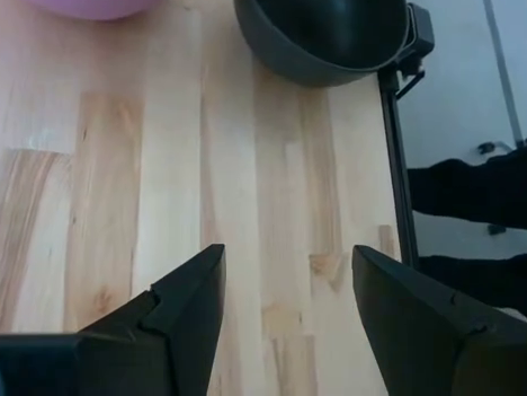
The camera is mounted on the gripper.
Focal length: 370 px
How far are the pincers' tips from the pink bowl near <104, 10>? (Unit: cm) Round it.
21
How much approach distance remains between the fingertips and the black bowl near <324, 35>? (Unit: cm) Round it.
28
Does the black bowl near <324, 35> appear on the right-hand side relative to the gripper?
Yes.
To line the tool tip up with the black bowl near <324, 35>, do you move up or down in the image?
up
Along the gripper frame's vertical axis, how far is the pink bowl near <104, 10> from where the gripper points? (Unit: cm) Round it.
9 up
